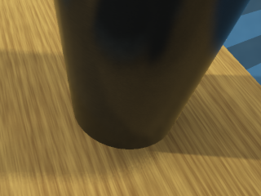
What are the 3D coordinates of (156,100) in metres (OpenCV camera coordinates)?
(0.009, 0.001, 0.094)

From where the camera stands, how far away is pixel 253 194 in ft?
0.37

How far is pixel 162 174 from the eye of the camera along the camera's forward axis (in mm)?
115

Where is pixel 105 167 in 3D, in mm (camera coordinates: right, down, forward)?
(-10, 29, 113)

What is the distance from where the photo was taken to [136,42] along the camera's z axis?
73 millimetres

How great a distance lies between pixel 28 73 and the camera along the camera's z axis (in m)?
0.14

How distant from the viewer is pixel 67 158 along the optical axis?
114 mm

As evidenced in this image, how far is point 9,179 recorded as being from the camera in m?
0.10

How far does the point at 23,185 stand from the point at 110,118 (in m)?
0.04

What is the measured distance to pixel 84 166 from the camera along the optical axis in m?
0.11

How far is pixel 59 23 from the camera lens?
89 mm

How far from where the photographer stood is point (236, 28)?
0.694 ft

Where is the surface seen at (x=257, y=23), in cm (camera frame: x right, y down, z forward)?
(10.4, -6.1, 22.2)
